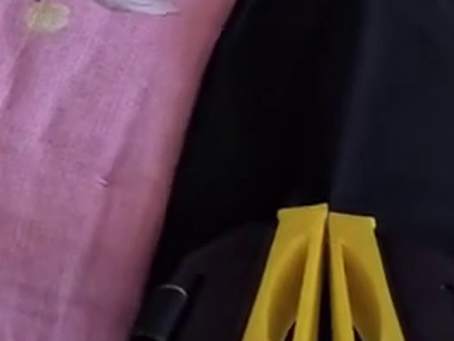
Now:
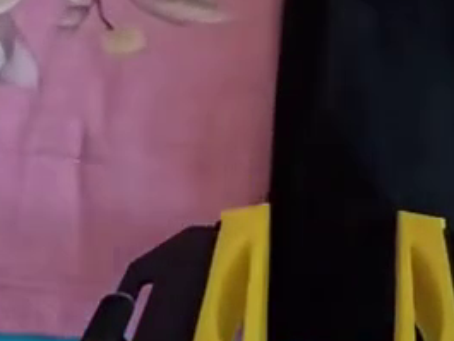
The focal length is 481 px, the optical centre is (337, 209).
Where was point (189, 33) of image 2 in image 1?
[119, 20]
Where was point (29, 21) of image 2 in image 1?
out of view
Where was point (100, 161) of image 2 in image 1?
out of view
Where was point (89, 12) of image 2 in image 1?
out of view
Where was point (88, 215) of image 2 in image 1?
out of view
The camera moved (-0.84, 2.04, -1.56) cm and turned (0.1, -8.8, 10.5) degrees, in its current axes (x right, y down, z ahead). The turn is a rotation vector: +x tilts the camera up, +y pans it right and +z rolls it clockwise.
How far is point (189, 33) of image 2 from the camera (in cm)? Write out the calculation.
Match in image 1: (119, 20)
Lens distortion: too large to triangulate
Depth ≈ 24.0 cm
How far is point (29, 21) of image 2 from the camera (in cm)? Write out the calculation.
Match in image 1: out of view, so can't triangulate
Depth ≈ 20.6 cm
